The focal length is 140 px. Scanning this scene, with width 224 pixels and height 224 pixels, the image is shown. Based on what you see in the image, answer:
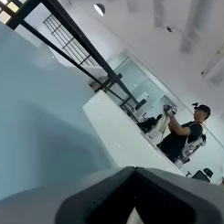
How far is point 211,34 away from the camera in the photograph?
254.3 cm

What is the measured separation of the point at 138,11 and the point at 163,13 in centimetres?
113.1

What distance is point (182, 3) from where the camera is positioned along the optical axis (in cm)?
256.7

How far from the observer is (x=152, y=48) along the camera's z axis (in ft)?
14.86

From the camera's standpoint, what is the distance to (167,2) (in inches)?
116.04

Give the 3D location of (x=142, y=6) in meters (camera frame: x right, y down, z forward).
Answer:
(0.923, -3.525, 3.757)

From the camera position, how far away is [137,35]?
4.64 metres

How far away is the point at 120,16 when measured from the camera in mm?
4715

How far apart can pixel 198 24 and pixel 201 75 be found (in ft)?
5.97

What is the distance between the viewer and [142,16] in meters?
4.20

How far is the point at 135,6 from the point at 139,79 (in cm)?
269.4

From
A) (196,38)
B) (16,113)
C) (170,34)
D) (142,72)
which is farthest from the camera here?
(142,72)

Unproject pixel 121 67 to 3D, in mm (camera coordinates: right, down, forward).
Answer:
(372, -1777, 5281)

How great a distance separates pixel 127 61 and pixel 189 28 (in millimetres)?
2724

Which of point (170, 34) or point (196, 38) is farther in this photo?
point (170, 34)

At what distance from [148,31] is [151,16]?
0.61 metres

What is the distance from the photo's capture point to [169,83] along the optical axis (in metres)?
4.38

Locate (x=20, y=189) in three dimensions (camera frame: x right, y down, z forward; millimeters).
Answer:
(-121, 100, 156)

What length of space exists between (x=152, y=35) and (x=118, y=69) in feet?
6.16

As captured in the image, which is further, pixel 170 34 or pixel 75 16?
pixel 75 16

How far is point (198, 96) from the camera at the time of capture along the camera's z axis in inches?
156.90

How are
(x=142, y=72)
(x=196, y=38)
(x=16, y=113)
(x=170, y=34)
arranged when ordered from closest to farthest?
(x=16, y=113) < (x=196, y=38) < (x=170, y=34) < (x=142, y=72)

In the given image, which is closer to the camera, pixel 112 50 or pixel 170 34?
pixel 170 34
